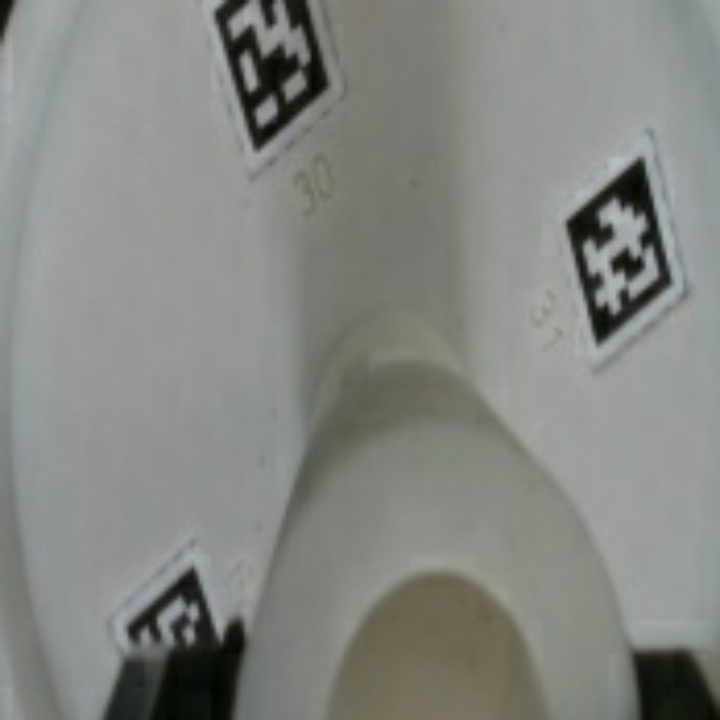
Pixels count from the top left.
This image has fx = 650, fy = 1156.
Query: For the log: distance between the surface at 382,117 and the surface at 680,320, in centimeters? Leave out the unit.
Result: 7.9
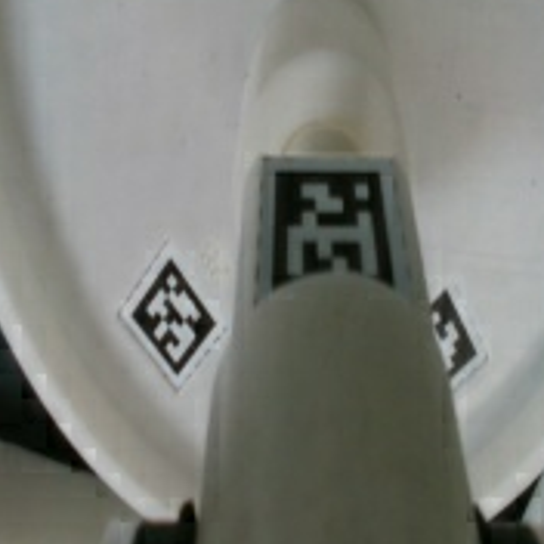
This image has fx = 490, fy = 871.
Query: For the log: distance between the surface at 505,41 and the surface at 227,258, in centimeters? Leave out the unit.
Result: 8.6
